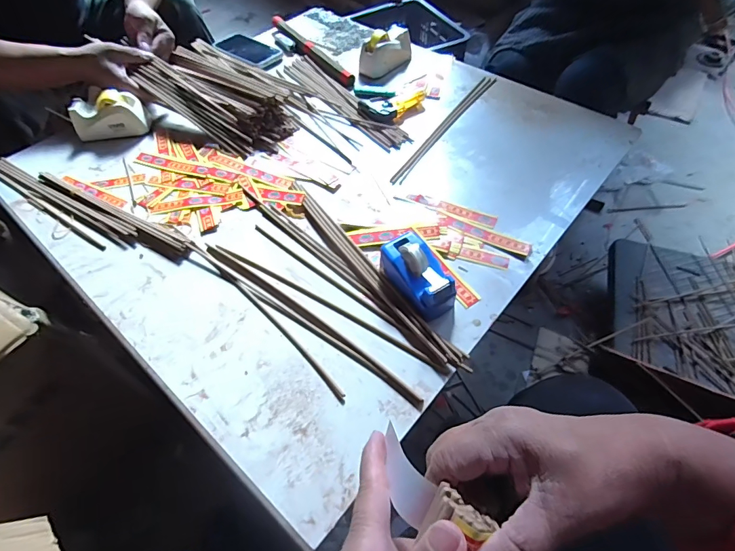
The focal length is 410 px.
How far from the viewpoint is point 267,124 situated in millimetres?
688

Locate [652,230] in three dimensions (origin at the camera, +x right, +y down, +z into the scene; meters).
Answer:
(0.764, -0.121, 1.091)

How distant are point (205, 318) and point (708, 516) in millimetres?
478

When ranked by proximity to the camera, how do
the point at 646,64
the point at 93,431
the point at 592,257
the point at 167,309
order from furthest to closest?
the point at 592,257 > the point at 646,64 > the point at 93,431 > the point at 167,309

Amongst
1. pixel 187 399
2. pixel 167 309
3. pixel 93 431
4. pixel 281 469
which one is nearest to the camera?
pixel 281 469

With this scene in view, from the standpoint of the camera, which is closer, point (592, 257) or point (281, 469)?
point (281, 469)

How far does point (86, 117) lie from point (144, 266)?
0.339 m

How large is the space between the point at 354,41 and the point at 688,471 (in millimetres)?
940

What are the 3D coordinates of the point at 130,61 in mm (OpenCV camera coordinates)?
(-413, -373, 709)

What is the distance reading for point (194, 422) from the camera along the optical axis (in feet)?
1.406

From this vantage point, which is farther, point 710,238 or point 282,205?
point 710,238

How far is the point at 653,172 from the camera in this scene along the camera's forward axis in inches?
46.11

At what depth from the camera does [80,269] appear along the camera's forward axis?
1.811 feet

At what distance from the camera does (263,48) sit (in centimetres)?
85.7

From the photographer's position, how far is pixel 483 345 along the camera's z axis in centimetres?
95.1

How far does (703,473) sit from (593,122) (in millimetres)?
655

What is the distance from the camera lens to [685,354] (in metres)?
0.788

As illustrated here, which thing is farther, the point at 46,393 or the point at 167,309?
the point at 46,393

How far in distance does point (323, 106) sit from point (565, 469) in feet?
2.330

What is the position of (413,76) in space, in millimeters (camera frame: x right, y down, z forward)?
(92, -392, 802)

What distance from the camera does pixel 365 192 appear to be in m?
0.620

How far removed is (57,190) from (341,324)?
509 millimetres

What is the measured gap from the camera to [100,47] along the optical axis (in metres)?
0.689
